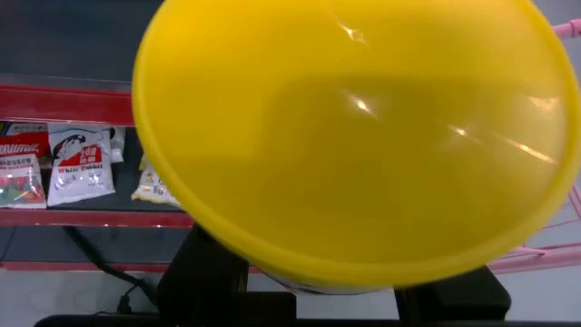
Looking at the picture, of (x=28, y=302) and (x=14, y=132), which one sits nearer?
(x=14, y=132)

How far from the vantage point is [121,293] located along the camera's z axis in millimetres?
1051

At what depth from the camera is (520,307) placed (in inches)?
46.56

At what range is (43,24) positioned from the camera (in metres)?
0.34

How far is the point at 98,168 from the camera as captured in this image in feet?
2.20

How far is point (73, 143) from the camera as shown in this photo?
0.68 meters

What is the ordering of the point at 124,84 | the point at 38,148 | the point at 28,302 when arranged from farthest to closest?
the point at 28,302
the point at 38,148
the point at 124,84

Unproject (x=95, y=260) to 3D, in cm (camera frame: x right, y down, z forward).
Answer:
(-65.5, 32.7, 102.9)

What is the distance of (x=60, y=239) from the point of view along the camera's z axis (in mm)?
1027

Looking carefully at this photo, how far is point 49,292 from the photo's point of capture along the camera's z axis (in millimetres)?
1036

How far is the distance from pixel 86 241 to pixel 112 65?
0.97 m

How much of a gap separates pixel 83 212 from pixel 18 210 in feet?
0.43

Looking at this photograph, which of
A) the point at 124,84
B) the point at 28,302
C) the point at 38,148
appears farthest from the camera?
the point at 28,302

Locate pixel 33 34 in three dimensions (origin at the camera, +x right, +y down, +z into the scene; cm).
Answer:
(-27.8, -14.2, 33.0)

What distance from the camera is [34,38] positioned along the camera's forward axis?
32.7 cm

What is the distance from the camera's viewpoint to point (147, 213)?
67.7 centimetres

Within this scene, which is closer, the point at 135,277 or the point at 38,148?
the point at 38,148

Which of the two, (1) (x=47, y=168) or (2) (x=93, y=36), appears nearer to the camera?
(2) (x=93, y=36)

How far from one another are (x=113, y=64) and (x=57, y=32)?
8.7 cm

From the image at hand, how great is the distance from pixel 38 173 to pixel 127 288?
0.57m

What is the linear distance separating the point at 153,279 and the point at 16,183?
566 millimetres

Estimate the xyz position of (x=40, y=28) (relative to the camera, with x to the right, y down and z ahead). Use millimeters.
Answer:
(-275, -152, 335)

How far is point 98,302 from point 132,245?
0.735 feet
